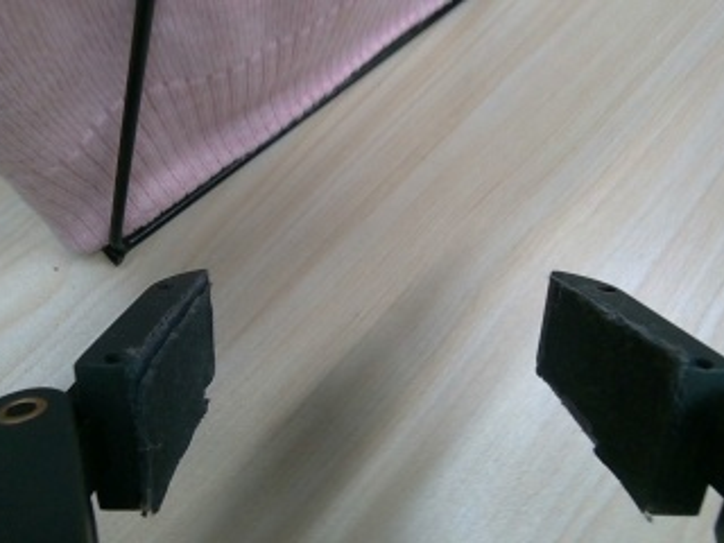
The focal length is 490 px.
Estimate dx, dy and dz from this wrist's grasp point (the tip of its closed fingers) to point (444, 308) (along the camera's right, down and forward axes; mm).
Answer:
(23, 4, 45)

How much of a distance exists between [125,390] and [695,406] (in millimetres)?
79

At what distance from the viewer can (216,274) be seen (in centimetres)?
15.3

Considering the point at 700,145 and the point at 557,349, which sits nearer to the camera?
the point at 557,349

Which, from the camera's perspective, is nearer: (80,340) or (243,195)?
(80,340)

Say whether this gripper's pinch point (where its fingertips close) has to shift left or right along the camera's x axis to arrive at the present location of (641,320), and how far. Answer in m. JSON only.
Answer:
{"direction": "right", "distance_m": 0.041}

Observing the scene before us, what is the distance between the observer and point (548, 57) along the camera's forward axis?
0.651 feet

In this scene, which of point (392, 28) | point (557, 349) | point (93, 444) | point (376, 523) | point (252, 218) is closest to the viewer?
point (93, 444)

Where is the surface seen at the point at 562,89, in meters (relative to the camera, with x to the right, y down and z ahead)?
(0.077, -0.071, 0.194)

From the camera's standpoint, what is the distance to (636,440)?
0.078m

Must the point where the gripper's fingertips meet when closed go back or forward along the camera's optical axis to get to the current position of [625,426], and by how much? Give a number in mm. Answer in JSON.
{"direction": "back", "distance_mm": 34}

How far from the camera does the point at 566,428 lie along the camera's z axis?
0.151 m

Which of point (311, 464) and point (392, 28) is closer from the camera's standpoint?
point (311, 464)

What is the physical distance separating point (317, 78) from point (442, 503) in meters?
0.142

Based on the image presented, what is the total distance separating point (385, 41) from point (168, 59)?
9.8 cm

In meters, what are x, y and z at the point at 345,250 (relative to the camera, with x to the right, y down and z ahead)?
(-0.006, -0.007, 0.161)

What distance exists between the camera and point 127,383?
0.065 m

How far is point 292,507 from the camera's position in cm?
13.4

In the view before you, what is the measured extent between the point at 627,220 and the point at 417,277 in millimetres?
80

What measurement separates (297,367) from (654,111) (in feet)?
0.551

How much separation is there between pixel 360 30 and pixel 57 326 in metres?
0.140

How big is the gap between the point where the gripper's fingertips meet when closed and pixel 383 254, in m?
0.050

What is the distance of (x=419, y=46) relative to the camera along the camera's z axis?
19.3 cm

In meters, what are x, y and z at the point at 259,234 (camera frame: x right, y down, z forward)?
(-0.034, -0.012, 0.159)

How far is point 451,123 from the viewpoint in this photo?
183 millimetres

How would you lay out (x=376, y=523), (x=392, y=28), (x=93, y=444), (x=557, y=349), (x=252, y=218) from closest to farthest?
(x=93, y=444)
(x=557, y=349)
(x=376, y=523)
(x=252, y=218)
(x=392, y=28)

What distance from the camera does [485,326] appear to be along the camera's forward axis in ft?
0.521
